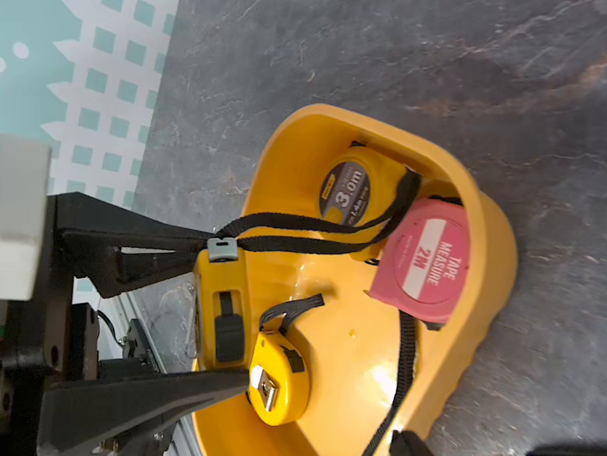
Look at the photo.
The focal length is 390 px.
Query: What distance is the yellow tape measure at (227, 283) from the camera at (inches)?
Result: 6.5 in.
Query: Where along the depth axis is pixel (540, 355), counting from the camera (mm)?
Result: 190 mm.
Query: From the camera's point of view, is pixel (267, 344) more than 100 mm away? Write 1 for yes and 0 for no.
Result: 1
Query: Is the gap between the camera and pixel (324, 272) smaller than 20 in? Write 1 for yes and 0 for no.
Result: 1
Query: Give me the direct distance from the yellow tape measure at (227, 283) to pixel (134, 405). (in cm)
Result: 5.7 cm.
